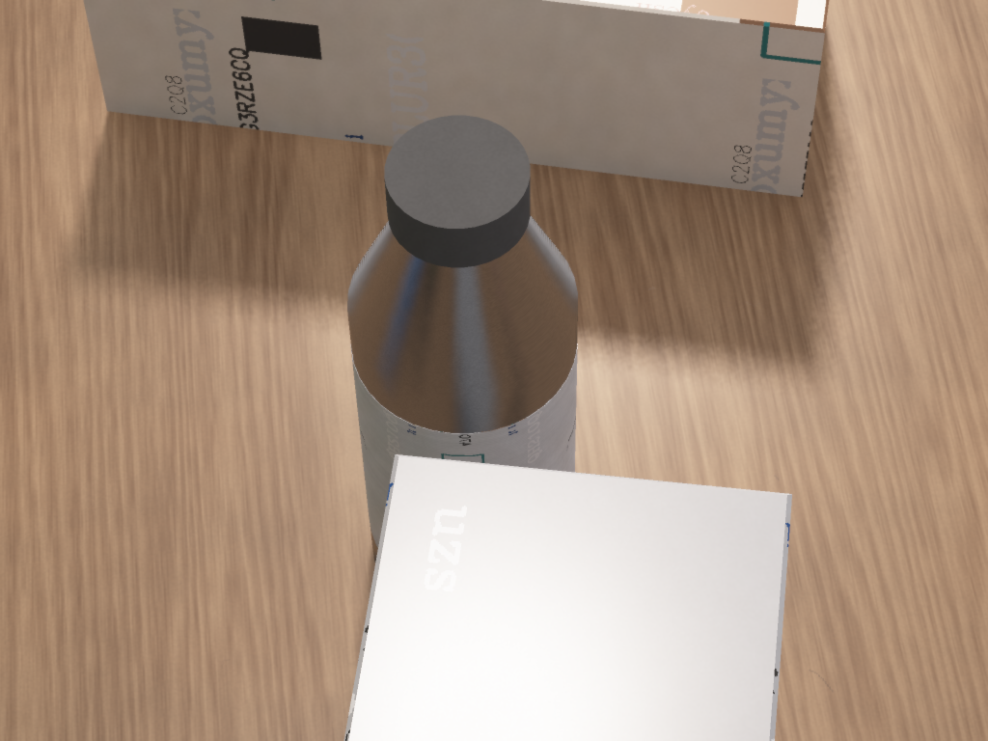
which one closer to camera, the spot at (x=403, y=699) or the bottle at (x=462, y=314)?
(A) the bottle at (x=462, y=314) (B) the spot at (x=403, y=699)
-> B
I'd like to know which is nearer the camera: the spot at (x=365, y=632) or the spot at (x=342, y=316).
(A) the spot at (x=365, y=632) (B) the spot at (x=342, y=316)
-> A
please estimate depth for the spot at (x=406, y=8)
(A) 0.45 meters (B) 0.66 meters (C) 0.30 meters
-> B
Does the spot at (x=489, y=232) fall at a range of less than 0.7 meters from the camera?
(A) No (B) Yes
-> B
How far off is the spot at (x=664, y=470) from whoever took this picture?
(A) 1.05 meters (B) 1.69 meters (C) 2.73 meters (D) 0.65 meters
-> D
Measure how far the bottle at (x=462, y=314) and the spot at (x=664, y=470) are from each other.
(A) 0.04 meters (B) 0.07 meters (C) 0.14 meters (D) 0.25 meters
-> C
